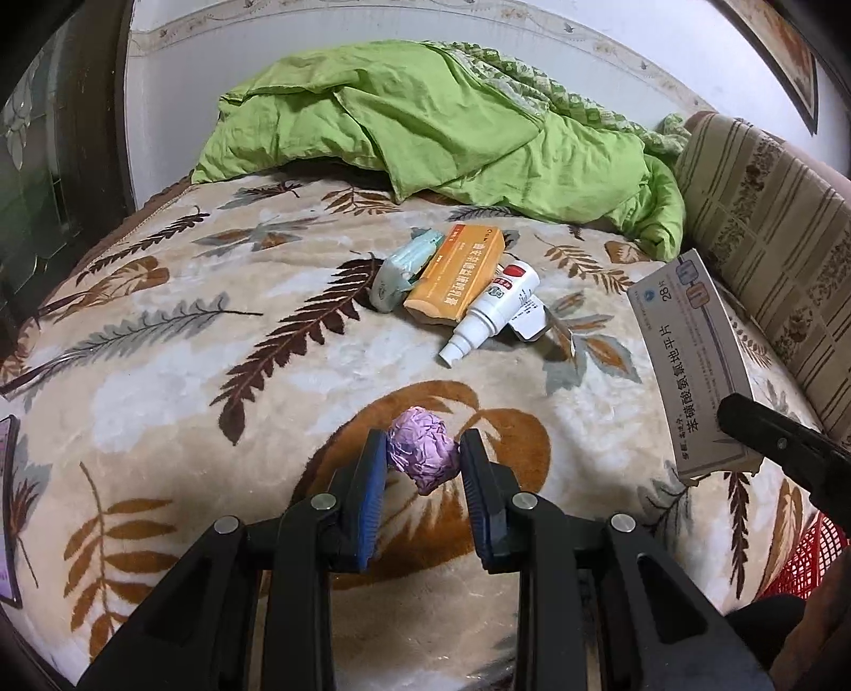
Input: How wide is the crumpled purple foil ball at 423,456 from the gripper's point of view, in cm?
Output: Around 2.3 cm, I'd say.
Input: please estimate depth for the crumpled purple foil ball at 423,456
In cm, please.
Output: I'd estimate 10.8 cm.
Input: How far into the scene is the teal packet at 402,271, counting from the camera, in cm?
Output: Somewhere near 23.4 cm.
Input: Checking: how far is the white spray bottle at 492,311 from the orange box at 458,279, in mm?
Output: Close to 45 mm.
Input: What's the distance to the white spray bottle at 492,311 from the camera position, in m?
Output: Somewhere near 0.226 m.
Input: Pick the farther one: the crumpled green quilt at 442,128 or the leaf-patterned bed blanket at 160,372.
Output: My answer is the crumpled green quilt.
